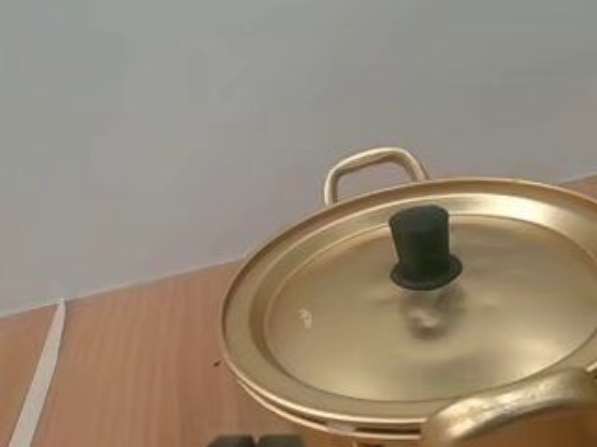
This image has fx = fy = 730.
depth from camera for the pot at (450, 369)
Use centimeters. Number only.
23.9
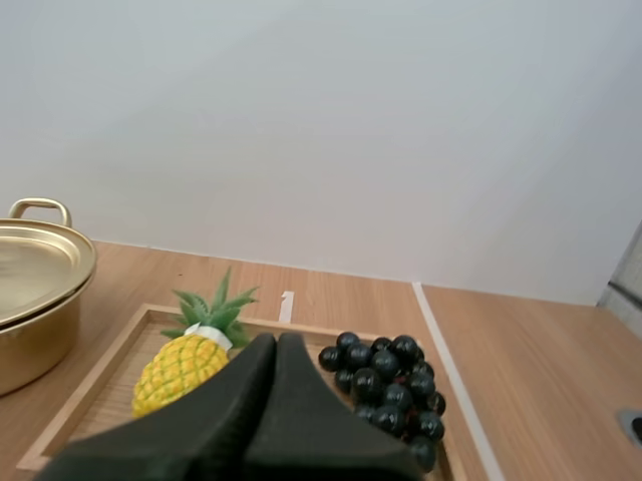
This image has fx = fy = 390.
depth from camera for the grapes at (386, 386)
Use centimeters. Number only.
26.7
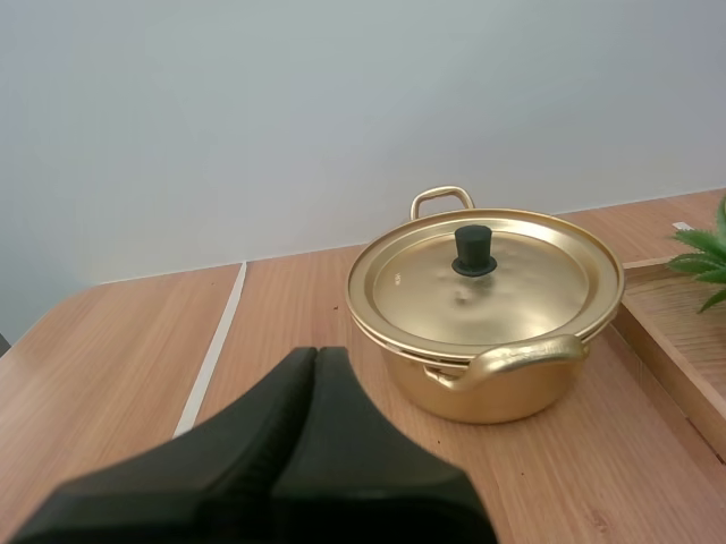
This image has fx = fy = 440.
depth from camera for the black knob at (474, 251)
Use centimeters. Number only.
27.2
